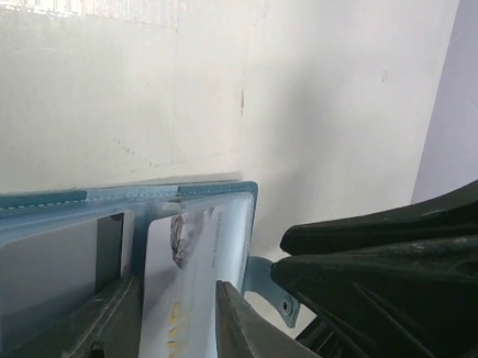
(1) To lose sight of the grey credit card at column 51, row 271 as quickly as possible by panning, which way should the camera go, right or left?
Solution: Right.
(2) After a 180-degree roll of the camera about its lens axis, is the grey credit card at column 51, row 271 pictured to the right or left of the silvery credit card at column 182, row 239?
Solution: Right.
